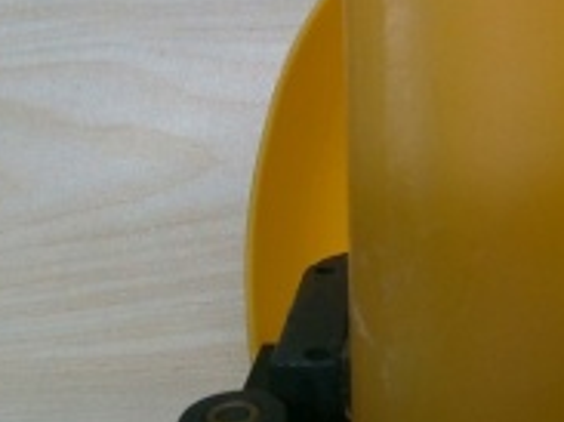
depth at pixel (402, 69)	0.063 m
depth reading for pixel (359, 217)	0.068 m
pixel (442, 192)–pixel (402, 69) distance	0.012 m
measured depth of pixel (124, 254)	0.197 m
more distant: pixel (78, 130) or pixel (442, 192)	pixel (78, 130)
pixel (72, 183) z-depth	0.202 m
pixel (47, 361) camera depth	0.199 m
